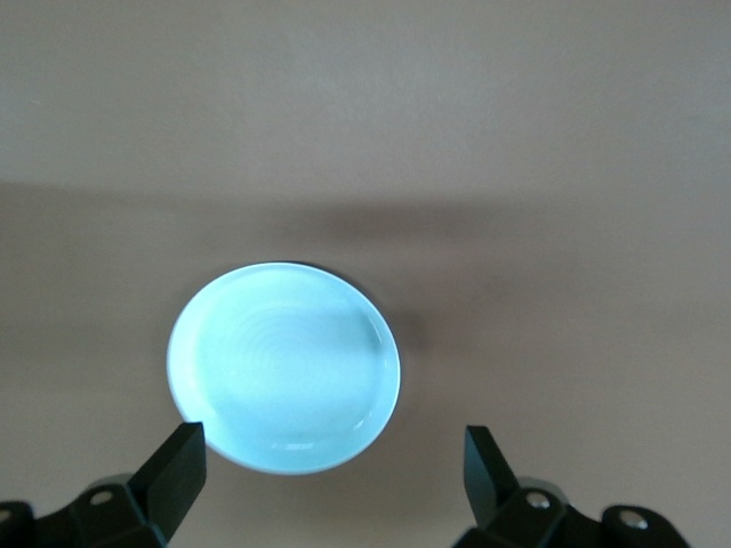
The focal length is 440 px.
> Estimate the distance from the camera to the plate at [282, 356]. Report lengths in centimeters.
Roughly 36.2 cm.
> Is the gripper pointing at the plate tightly enough, meaning within 3 cm? (Y/N)
N.
